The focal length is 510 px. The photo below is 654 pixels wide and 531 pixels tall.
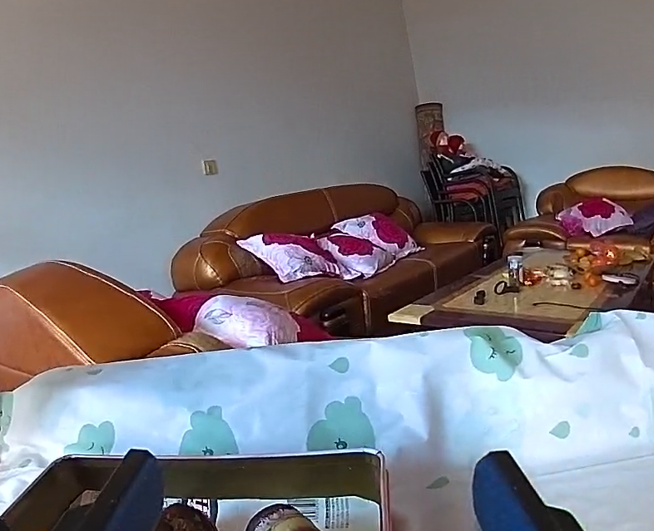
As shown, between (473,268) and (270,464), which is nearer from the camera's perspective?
(270,464)

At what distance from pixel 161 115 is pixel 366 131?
6.068 ft

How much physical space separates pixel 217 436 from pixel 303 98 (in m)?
3.474

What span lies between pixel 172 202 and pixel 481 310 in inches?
71.28

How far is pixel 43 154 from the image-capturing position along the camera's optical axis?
85.11 inches

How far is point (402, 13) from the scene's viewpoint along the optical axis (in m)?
4.555

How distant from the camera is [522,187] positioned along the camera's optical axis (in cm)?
423.6

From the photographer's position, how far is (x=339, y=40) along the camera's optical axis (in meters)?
3.858

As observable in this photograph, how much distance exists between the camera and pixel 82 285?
124.9cm

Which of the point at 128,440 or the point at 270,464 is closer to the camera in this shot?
the point at 270,464

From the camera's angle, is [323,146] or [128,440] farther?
[323,146]

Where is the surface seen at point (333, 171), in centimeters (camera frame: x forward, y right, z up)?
(372.5, 4.7, 69.3)

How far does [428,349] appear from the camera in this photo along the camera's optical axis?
34.0 cm

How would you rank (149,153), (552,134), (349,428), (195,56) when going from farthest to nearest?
(552,134) → (195,56) → (149,153) → (349,428)

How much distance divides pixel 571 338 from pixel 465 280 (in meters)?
1.841

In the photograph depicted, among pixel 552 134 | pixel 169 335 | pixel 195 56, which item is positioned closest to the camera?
pixel 169 335

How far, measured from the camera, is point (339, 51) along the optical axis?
3.855m

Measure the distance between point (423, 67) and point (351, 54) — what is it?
3.181 feet

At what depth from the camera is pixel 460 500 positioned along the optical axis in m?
0.259

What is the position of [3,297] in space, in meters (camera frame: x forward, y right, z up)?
(1.228, -0.905, -0.069)

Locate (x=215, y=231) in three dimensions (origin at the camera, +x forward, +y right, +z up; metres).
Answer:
(2.765, -0.607, 0.193)

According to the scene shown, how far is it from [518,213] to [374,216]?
160.1 cm

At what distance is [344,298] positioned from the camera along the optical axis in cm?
230.4
